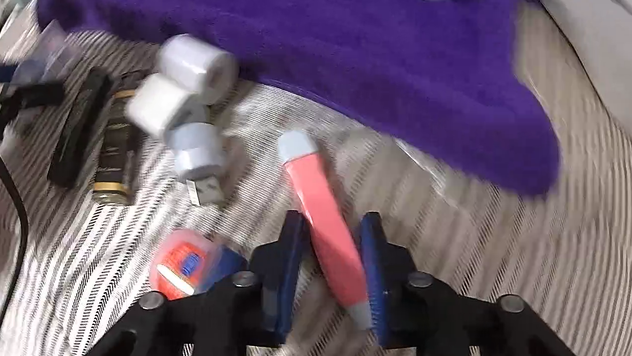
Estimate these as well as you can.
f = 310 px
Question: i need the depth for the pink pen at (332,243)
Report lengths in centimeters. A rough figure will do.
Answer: 11cm.

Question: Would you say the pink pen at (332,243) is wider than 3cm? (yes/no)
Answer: No.

